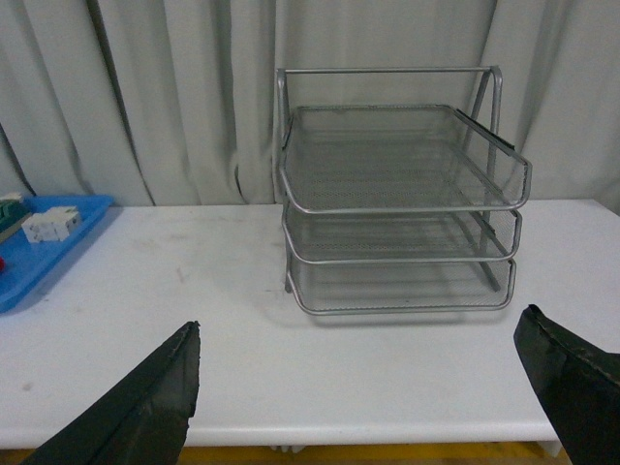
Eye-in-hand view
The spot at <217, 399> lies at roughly 39.2 centimetres from the camera.
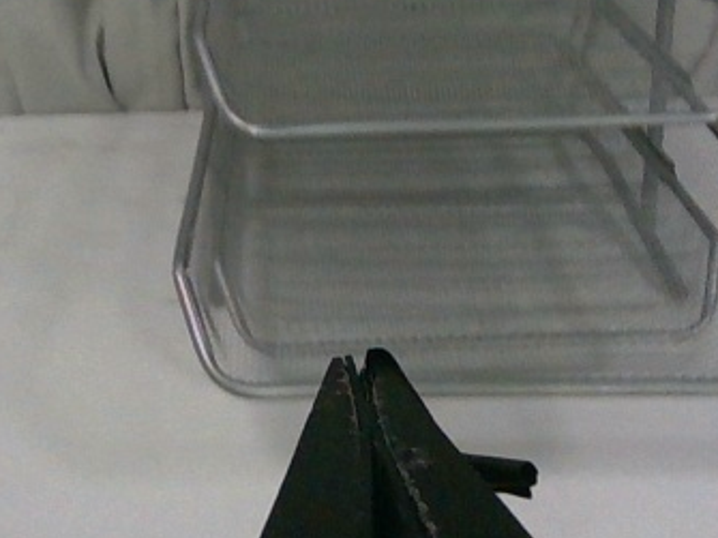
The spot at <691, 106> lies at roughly 43.1 centimetres from the camera.
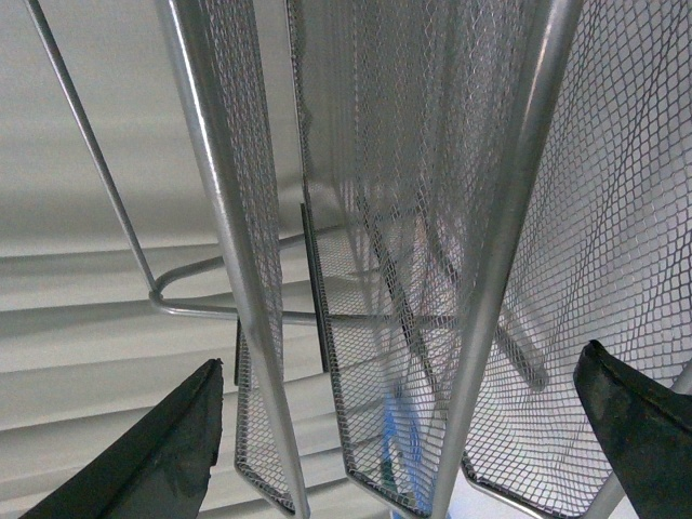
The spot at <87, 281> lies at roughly 45.4 centimetres from the camera.
